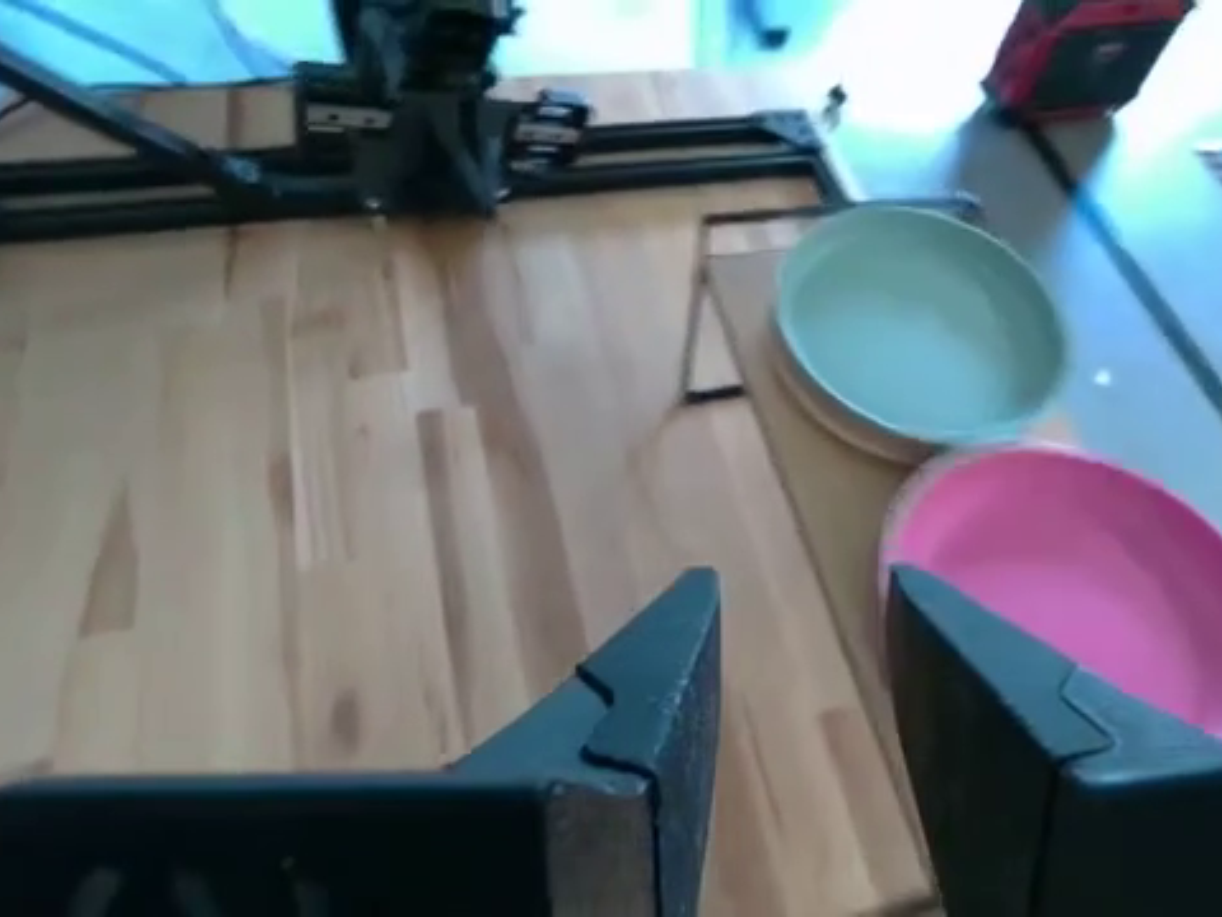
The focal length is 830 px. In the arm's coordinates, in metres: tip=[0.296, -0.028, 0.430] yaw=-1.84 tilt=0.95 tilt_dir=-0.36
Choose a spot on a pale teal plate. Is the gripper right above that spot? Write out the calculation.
Pale teal plate: pixel (922, 332)
Going straight down, the gripper lands at: (650, 914)
Error right in the picture ≈ 0.151 m
Error up in the picture ≈ 0.319 m
Picture right, in the arm's axes = (cos(yaw), sin(yaw)) = (cos(-1.84), sin(-1.84)) = (-0.266, -0.964)
Picture up, in the arm's axes = (-sin(yaw), cos(yaw)) = (0.964, -0.266)
Move = error right × picture right + error up × picture up = 0.151 × (-0.266, -0.964) + 0.319 × (0.964, -0.266) = (0.267, -0.230) m
Goal = tip + move = (0.296, -0.028) + (0.267, -0.230) = (0.563, -0.258) m
Distance to move = √(0.267² + (-0.230)²) = 0.352 m
Lined up (within 0.02 m)? 0.352 ≥ 0.02, so no
